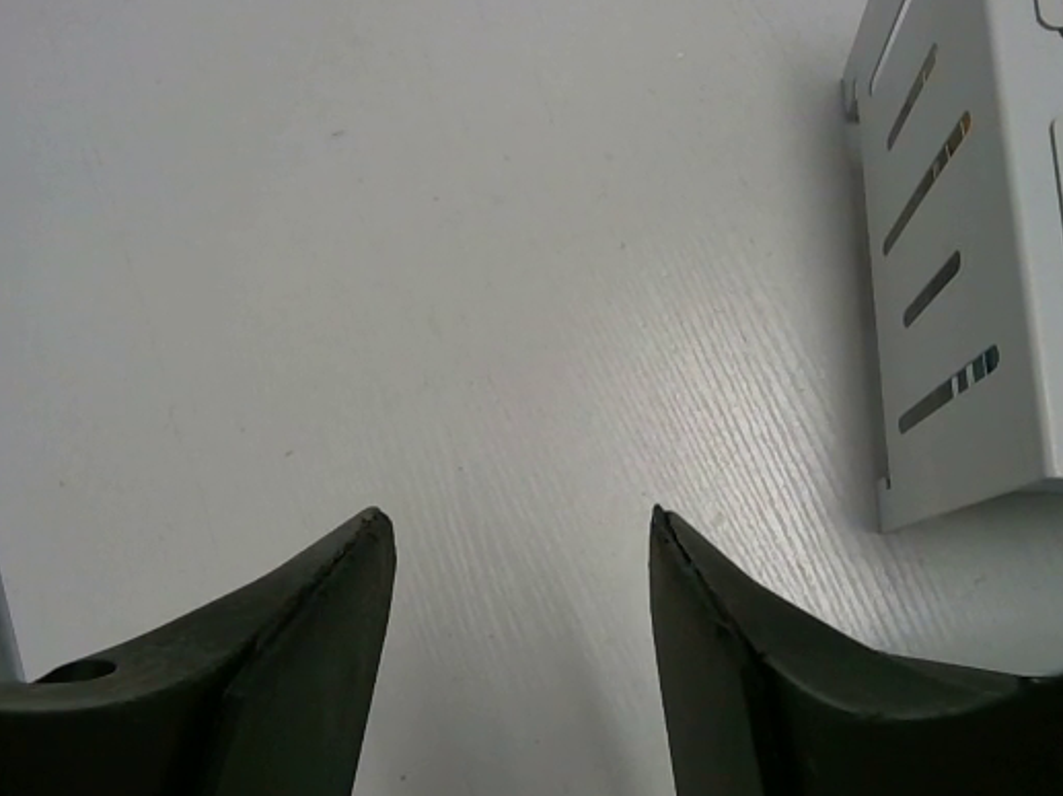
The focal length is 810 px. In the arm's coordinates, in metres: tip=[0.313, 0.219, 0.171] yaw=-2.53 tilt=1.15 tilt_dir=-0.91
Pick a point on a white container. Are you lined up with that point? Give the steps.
White container: at (965, 245)
Spot straight below the gripper: (585, 591)
Error right in the picture ≈ 0.106 m
Error up in the picture ≈ 0.080 m
Picture right, in the arm's axes = (cos(yaw), sin(yaw)) = (cos(-2.53), sin(-2.53)) = (-0.819, -0.574)
Picture up, in the arm's axes = (-sin(yaw), cos(yaw)) = (0.574, -0.819)
Move = error right * picture right + error up * picture up = 0.106 * (-0.819, -0.574) + 0.080 * (0.574, -0.819) = (-0.041, -0.126) m
Goal = tip + move = (0.313, 0.219) + (-0.041, -0.126) = (0.272, 0.093) m
Length of the move = sqrt((-0.041)^2 + (-0.126)^2) = 0.133 m
Lined up (within 0.02 m)? 0.133 >= 0.02, so no
